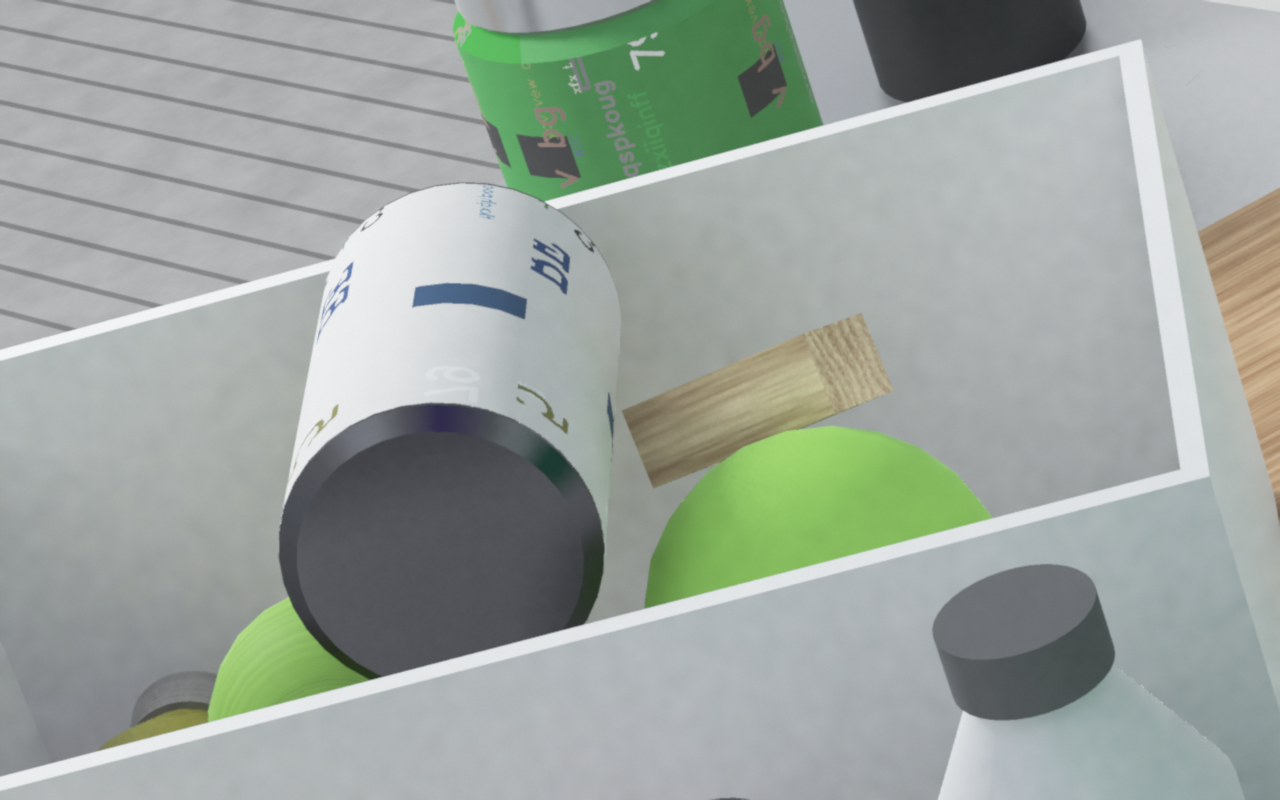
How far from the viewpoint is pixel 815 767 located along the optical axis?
109.9 centimetres

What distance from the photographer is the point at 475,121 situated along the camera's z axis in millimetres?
3959

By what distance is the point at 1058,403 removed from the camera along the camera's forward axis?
50.41 inches

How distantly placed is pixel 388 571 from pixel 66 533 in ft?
0.62

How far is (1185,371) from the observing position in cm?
110.5

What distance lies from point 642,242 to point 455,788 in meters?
0.20

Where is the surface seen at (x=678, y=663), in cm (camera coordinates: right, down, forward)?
(0.7, 5.1, 108.8)

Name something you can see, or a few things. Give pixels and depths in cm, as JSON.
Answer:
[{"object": "can", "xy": [454, 433], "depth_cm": 111.7}]

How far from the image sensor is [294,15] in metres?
4.23

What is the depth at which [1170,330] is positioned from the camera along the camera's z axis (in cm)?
112.2

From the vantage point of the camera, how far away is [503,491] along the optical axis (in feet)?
3.68

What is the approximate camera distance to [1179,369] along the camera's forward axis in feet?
3.63

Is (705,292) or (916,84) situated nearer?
(705,292)

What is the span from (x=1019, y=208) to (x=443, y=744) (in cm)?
23.0

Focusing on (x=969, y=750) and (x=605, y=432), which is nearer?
(x=969, y=750)

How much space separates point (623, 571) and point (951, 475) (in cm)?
15.9

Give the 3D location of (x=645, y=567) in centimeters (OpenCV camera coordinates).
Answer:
(0.1, 3.9, 130.2)
